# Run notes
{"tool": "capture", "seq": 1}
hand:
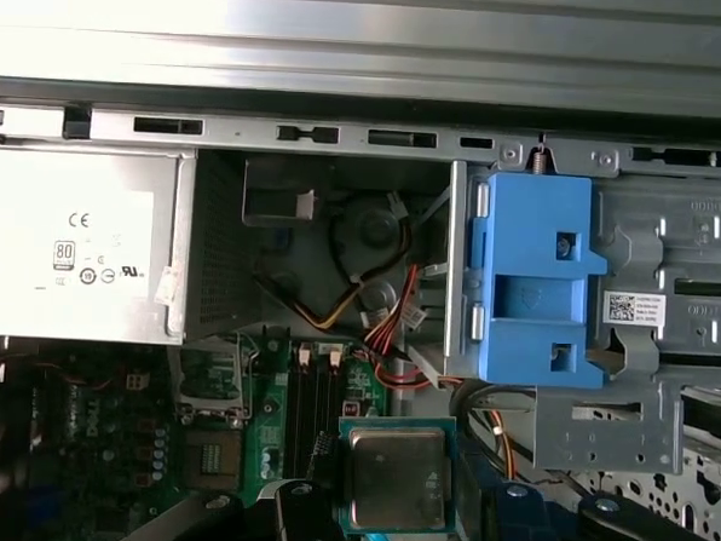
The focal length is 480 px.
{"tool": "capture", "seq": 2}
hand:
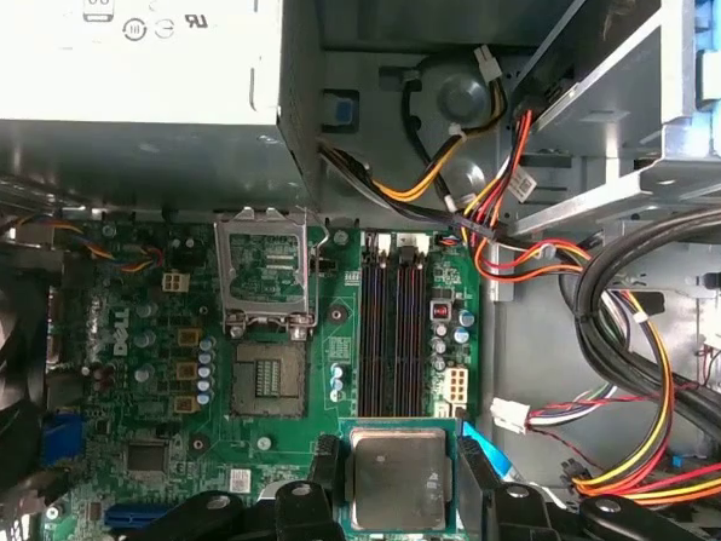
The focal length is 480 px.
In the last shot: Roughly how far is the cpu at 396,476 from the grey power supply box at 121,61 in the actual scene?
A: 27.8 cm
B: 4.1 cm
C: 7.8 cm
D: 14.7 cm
D
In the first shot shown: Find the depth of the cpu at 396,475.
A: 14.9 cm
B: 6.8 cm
A
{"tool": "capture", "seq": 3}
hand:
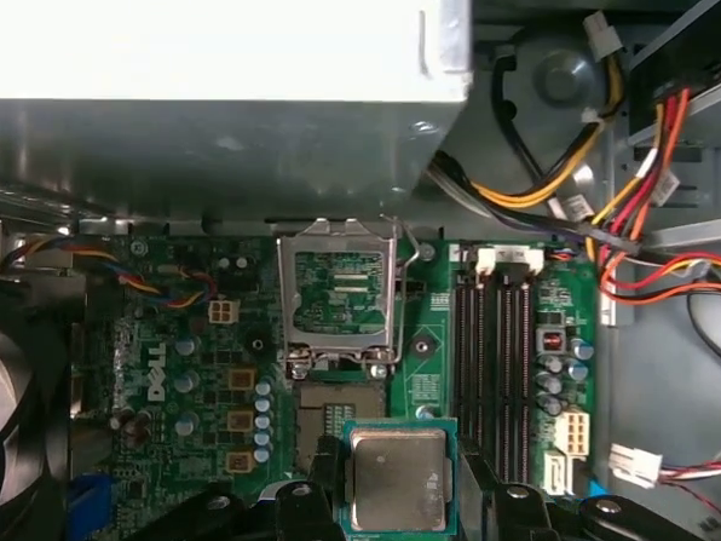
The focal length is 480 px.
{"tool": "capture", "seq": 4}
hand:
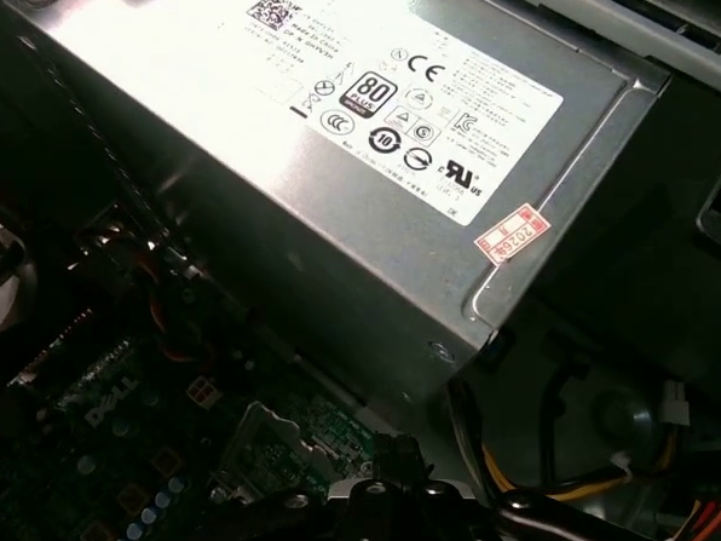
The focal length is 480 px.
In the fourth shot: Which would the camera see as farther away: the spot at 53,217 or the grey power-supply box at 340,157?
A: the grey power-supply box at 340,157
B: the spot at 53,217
B
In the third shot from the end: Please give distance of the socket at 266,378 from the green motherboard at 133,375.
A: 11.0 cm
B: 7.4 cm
B
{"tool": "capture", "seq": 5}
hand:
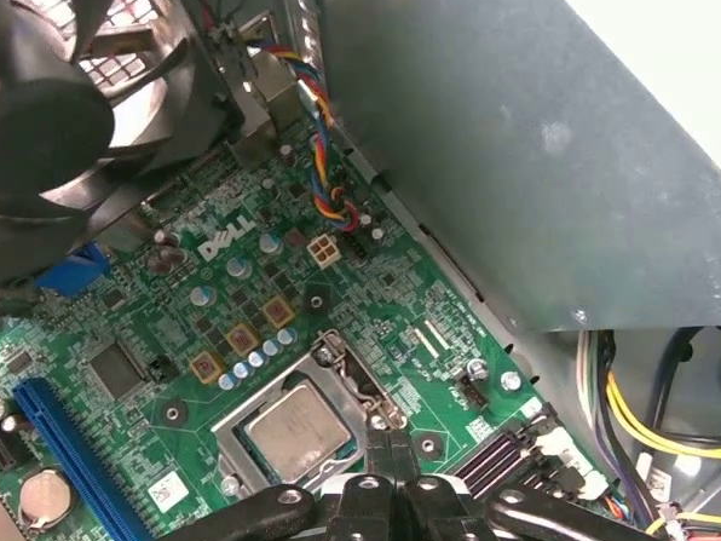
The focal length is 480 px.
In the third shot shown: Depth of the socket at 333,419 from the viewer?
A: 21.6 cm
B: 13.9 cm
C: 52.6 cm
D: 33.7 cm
A
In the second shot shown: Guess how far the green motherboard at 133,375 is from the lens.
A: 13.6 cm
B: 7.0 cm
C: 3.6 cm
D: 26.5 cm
D
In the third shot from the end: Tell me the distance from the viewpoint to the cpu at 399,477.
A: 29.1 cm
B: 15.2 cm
B
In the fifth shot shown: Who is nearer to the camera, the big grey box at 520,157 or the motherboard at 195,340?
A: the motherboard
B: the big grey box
B
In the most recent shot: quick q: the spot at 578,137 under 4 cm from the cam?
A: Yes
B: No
B
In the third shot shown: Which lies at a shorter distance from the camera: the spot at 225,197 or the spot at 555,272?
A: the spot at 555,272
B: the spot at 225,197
B
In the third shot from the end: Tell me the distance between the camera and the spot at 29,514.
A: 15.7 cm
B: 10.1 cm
A
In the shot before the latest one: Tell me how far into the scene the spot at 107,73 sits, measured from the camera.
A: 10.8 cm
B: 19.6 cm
A
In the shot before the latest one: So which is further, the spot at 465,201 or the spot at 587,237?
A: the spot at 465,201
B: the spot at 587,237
B
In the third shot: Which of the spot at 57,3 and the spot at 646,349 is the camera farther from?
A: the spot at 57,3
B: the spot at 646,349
B
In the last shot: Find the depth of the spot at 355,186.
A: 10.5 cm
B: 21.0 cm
B
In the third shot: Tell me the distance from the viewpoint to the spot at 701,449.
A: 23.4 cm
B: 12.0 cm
A
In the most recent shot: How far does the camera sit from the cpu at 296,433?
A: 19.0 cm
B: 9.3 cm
A
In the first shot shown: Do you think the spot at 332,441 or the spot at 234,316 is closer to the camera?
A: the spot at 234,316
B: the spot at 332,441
B
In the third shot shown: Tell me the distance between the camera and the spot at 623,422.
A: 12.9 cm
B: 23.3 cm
B
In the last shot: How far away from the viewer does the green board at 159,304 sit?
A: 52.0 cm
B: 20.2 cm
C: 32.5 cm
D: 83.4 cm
B
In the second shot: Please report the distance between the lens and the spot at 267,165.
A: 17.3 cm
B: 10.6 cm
A
